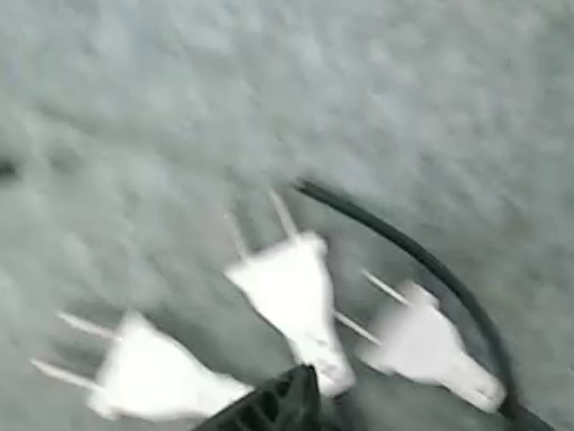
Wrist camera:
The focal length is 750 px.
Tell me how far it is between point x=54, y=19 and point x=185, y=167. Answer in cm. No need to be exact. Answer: Approximately 5 cm.
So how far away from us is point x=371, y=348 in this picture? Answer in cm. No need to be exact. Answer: Approximately 20 cm.
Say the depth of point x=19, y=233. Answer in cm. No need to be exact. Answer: Approximately 19 cm.
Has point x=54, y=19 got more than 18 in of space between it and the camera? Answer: No.
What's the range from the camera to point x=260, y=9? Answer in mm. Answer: Approximately 196 mm.
